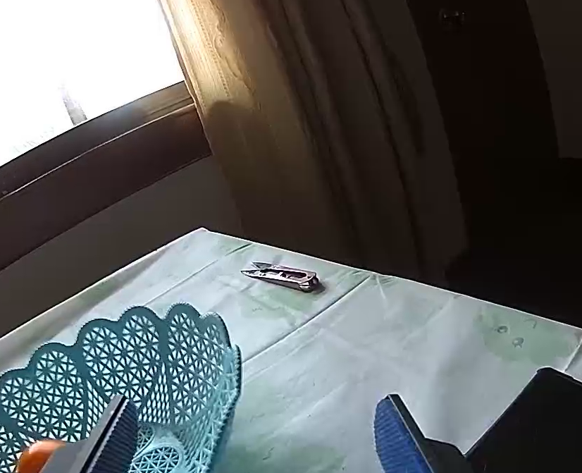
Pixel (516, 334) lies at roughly 220 mm from the camera.
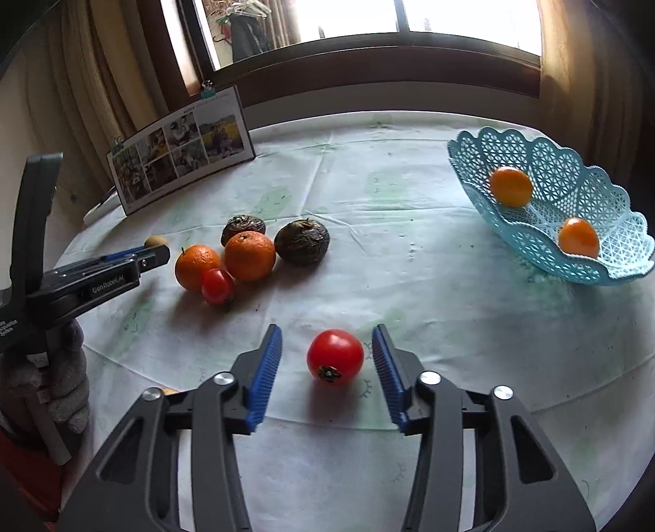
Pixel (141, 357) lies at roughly 154 mm from the camera.
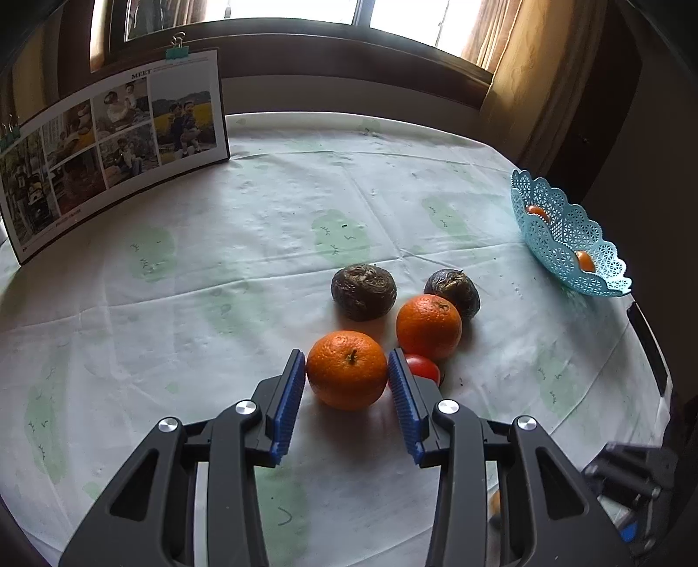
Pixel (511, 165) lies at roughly 484 mm from the camera.
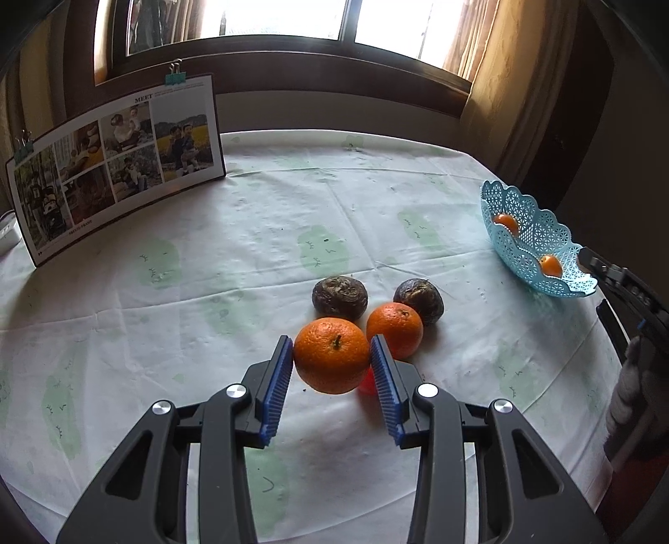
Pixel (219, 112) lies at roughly 520 mm from the camera.
